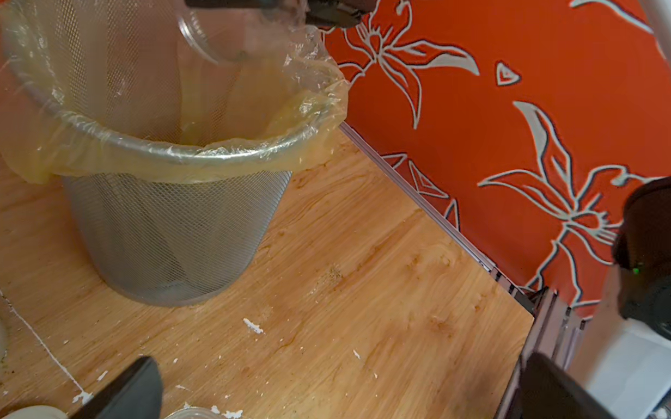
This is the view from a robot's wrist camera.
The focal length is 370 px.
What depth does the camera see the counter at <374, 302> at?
About 56.0 centimeters.
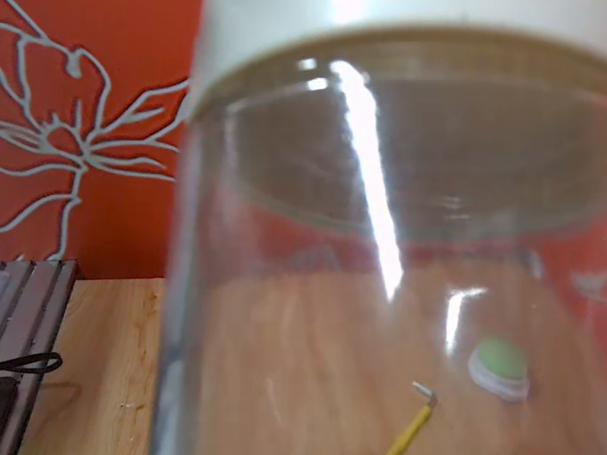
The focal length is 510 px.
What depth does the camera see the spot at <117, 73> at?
About 67.5 centimeters.
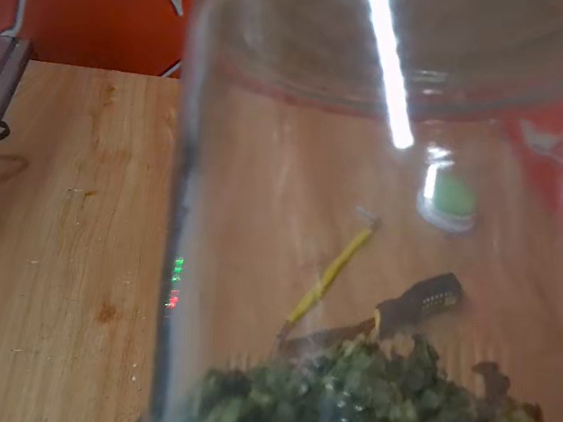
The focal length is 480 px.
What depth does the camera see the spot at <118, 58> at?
About 73.9 centimeters.
